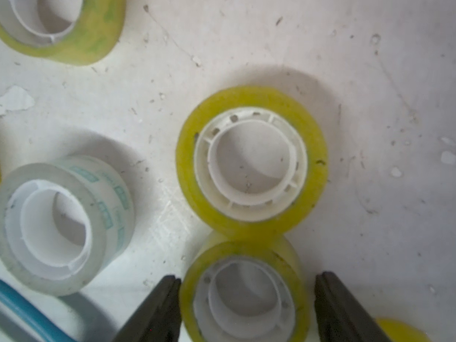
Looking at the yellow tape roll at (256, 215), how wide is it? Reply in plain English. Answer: Measured across, the yellow tape roll at (256, 215) comes to 1.9 in.
